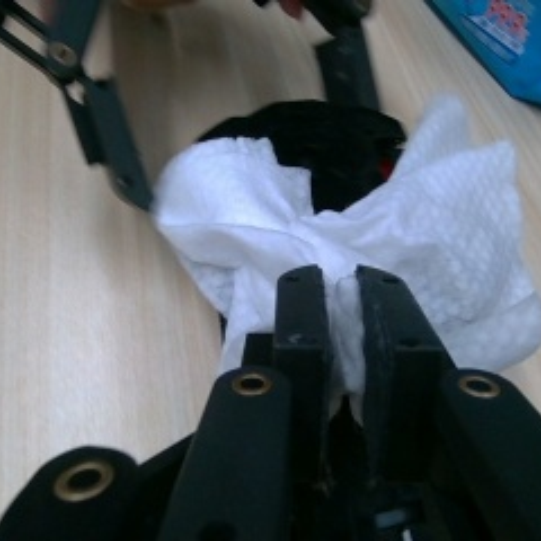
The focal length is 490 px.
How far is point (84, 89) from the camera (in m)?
0.134
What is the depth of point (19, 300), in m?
0.154
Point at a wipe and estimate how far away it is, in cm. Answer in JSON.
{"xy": [433, 228], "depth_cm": 10.7}
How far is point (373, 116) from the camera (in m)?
0.169
